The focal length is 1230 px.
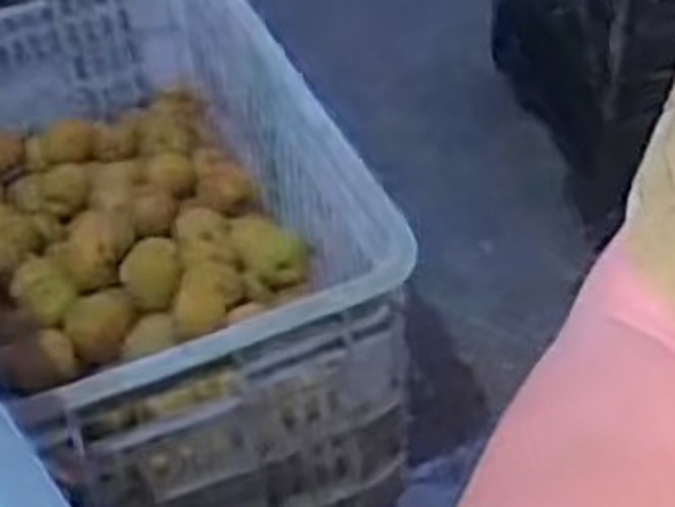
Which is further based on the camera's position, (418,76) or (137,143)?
(418,76)

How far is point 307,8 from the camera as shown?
149.2 cm

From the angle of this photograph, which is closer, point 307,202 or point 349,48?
point 307,202

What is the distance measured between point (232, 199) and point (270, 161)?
0.096m

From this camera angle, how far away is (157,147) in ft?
3.666

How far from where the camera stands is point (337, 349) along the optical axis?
780 millimetres

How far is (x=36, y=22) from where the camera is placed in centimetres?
113.0

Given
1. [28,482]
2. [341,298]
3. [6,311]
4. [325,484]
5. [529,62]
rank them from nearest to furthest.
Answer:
1. [28,482]
2. [341,298]
3. [325,484]
4. [6,311]
5. [529,62]

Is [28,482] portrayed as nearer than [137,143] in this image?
Yes

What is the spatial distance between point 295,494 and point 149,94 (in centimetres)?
50.4

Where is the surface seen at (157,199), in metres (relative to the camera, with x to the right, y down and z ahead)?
(-0.156, -0.047, 1.063)

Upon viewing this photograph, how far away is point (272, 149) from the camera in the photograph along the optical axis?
96.2 cm

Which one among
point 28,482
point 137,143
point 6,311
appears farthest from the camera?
point 137,143

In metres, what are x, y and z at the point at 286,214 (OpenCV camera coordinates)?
(-0.041, -0.031, 0.969)

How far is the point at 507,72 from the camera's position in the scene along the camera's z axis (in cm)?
133.1

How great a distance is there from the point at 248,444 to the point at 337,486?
88 millimetres

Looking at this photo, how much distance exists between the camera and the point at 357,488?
2.892ft

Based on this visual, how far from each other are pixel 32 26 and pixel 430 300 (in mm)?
446

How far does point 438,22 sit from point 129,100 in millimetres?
427

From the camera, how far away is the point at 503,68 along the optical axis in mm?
1331

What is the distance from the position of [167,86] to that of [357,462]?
0.501 meters

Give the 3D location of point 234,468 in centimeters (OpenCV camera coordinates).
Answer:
(-6.7, 13.8, 81.8)

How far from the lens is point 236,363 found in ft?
2.443
